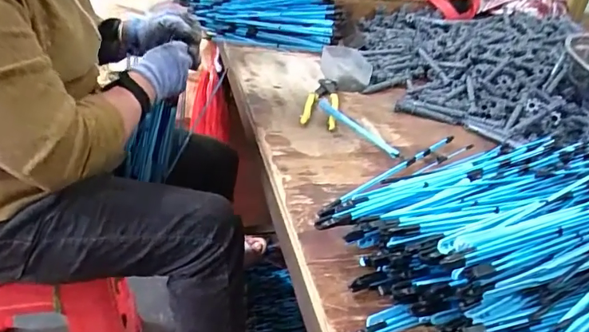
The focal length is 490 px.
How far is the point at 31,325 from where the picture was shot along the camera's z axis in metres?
1.30

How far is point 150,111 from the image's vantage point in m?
0.76

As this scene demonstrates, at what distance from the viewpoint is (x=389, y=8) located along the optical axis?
1.19m

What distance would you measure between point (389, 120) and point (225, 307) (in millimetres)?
408

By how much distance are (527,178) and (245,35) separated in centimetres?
66.9

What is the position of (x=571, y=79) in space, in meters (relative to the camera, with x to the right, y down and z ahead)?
(0.455, -0.142, 0.801)

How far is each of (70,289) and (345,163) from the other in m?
0.52

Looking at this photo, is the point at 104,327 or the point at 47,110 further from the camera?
the point at 104,327

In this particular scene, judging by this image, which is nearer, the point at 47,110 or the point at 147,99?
the point at 47,110

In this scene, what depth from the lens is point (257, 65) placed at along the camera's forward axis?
2.948ft

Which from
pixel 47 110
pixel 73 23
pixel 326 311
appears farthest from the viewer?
pixel 73 23

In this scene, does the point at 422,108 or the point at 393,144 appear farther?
the point at 422,108

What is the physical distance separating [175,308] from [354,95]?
451 mm

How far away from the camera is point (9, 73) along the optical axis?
0.50 m

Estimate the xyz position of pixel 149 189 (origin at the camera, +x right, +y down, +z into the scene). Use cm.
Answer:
(-22.2, 3.6, 74.6)

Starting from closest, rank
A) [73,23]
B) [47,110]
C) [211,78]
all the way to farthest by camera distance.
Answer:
[47,110]
[73,23]
[211,78]

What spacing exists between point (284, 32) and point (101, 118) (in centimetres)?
47.3

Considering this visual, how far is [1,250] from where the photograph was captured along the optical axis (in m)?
0.67

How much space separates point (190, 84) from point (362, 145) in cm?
71.7

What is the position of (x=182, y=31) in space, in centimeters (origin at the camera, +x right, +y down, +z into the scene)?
(-18.6, -22.3, 80.6)

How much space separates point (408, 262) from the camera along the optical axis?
1.262ft

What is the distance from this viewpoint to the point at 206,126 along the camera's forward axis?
1371 mm

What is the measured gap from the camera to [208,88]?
1.21 m
